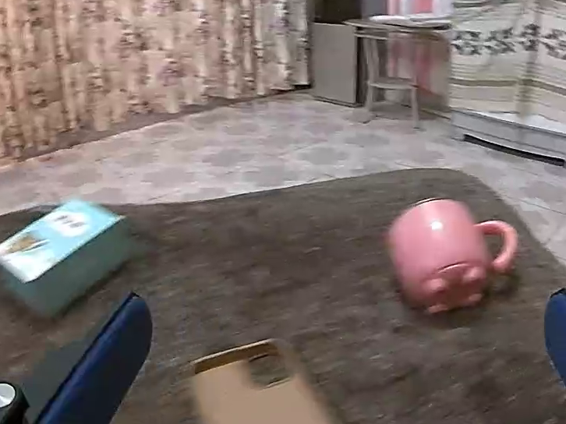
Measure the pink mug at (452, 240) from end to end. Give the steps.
Actual size ≈ 9.0 cm
Opposite edges: (442, 199), (468, 307)
Size in the image = √((468 − 442)² + (307 − 199)²) = 111 px
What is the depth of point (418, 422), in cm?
26.5
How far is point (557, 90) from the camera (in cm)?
193.6
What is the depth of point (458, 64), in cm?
223.3
